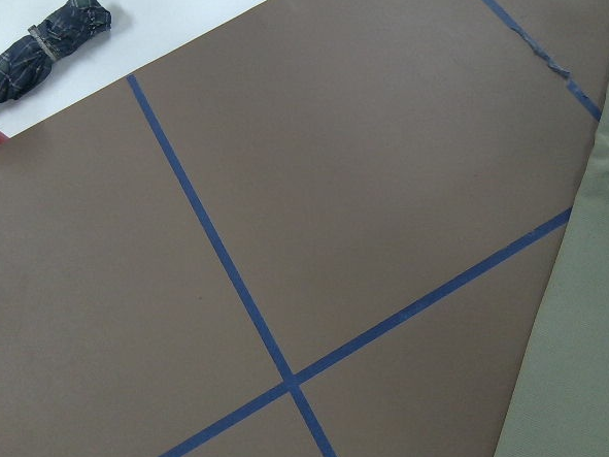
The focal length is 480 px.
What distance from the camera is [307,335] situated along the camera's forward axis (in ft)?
1.465

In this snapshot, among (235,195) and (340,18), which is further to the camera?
(340,18)

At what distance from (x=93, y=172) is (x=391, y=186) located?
324mm

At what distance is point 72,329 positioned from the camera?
1.546 feet

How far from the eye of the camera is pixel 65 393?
0.451 metres

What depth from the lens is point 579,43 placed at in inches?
20.35

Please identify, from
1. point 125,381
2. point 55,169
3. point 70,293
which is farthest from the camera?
point 55,169

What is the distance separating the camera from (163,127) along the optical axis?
1.761ft

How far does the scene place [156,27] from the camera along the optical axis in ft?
2.329

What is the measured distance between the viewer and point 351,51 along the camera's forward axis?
54.4cm

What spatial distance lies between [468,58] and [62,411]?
0.546 metres

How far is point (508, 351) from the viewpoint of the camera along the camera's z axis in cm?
42.4

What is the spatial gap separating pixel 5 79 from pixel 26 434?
0.487 metres

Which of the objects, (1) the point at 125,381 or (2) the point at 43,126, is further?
(2) the point at 43,126

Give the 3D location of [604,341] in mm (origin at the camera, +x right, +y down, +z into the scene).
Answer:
(261, 99, 418)

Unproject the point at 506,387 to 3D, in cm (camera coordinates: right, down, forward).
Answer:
(17.4, 13.7, 41.6)

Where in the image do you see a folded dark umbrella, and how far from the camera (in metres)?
(43, 41), 0.679 metres

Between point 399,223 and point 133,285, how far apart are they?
0.892 feet
